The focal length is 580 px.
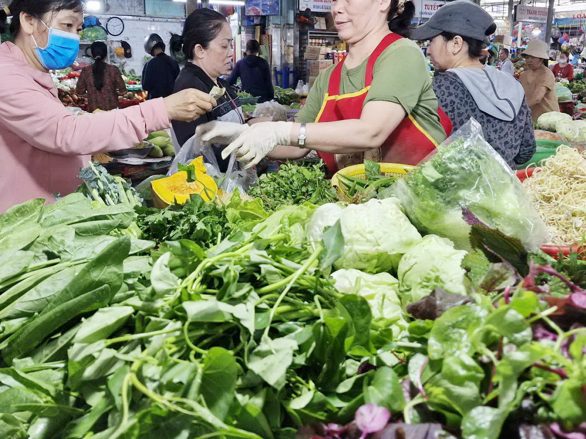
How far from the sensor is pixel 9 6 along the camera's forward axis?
2.50 metres

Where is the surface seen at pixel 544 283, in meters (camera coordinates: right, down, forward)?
(0.49, 0.12, 1.15)

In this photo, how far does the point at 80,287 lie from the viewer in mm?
1110

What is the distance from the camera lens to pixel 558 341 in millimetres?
834

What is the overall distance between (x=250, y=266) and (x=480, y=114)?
2.17 m

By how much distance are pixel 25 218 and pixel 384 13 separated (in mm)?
1633

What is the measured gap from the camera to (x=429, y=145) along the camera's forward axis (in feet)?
7.72

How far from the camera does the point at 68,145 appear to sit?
7.30 feet

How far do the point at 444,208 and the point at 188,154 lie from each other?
1.44m

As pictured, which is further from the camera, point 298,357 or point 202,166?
point 202,166

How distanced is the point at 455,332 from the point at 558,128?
5105 mm

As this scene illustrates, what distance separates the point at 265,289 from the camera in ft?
3.60

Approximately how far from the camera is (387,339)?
1110 mm

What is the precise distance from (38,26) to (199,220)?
4.89 ft

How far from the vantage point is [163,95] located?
24.4ft

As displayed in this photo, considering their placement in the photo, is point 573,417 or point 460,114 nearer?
point 573,417

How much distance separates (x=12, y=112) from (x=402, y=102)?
4.98 ft

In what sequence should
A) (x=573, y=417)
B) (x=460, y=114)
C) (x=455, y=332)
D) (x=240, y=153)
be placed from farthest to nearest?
(x=460, y=114), (x=240, y=153), (x=455, y=332), (x=573, y=417)

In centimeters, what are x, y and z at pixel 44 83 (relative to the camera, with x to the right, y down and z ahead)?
(-108, -59, 243)

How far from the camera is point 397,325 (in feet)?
3.89

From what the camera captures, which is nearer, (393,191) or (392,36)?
(393,191)

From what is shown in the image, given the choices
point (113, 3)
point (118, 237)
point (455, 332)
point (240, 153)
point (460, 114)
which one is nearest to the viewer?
point (455, 332)

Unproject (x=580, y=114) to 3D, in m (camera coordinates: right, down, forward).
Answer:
(4.18, -1.54, 8.58)
